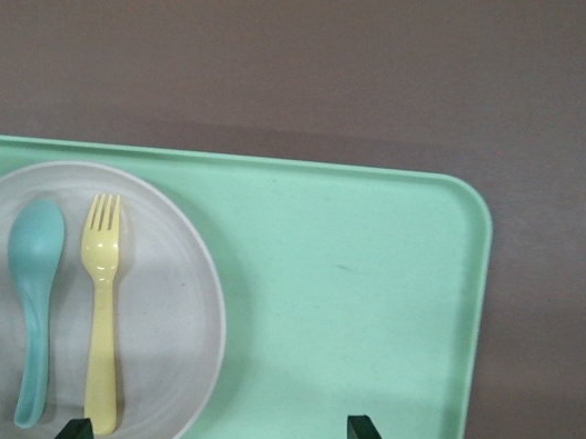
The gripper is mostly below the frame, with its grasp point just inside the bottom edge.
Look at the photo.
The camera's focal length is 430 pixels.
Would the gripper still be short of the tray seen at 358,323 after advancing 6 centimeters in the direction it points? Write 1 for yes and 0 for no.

1

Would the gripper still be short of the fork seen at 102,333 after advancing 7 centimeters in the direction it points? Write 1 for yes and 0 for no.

1

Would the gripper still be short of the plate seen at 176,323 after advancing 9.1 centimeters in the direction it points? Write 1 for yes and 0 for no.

1

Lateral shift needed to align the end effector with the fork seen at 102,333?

8 centimeters left.

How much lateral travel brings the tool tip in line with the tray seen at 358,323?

8 centimeters right.

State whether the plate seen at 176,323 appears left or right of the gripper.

Left.

